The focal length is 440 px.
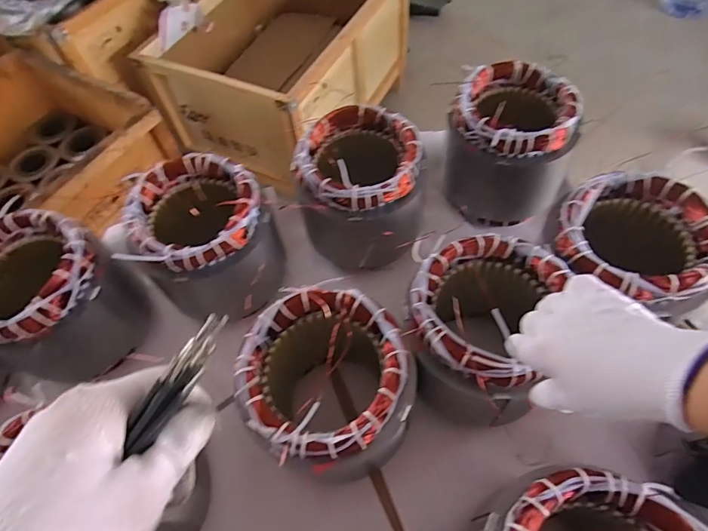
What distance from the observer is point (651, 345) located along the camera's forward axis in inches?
10.00

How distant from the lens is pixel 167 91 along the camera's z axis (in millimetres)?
1558

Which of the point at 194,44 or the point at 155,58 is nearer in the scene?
the point at 155,58

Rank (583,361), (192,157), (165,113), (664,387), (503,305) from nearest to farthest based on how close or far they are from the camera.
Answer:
(664,387)
(583,361)
(503,305)
(192,157)
(165,113)

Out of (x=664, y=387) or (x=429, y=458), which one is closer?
(x=664, y=387)

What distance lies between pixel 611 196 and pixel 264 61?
1.92 meters

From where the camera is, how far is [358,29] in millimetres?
1523

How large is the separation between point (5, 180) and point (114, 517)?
1.60m

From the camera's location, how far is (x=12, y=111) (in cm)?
141.0

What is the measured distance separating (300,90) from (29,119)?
0.91 m

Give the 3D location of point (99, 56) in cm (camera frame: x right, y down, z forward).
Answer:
(-90.8, -74.6, 157.0)

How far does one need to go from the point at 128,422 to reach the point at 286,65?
7.052 feet

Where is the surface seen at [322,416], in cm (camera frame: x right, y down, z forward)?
(-3.5, 16.9, 49.3)

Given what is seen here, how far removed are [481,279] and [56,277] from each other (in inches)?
16.06

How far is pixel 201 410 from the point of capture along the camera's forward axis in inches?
7.91

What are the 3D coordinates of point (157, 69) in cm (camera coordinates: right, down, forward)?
(-66.6, -66.3, 149.1)

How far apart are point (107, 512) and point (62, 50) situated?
1.76 meters

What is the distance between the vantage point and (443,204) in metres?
0.63

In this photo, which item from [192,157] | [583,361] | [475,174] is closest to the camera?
[583,361]

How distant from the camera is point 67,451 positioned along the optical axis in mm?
153

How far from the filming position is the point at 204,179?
51.6cm

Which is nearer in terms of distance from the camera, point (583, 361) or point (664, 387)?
point (664, 387)

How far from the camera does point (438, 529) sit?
42.5 centimetres
